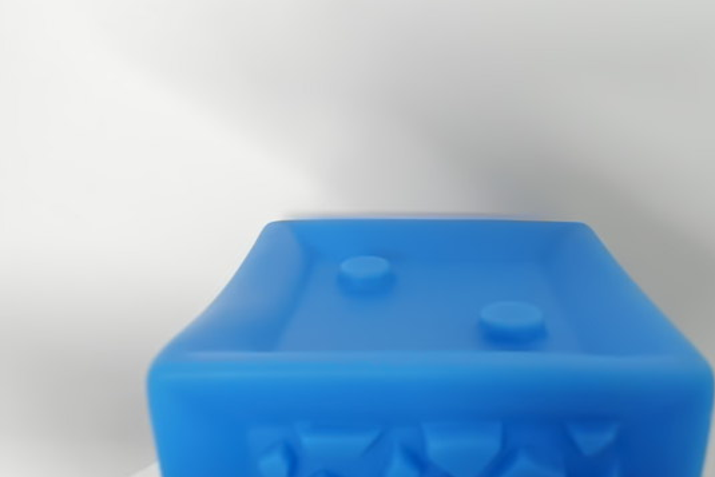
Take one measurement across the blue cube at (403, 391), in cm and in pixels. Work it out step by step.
Actual span ~ 5.6 cm
Edges: (150, 391), (712, 391)
Span in the image = 712 - 150 = 562 px
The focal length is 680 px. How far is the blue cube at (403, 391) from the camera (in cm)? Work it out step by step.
Depth = focal length * actual span / span in the image = 680 * 5.6 / 562 = 6.8 cm
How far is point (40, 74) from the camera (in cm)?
11.1
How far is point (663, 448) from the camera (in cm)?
7.1
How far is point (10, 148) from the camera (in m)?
0.115
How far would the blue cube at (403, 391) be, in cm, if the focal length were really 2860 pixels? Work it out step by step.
Depth = focal length * actual span / span in the image = 2860 * 5.6 / 562 = 28.5 cm
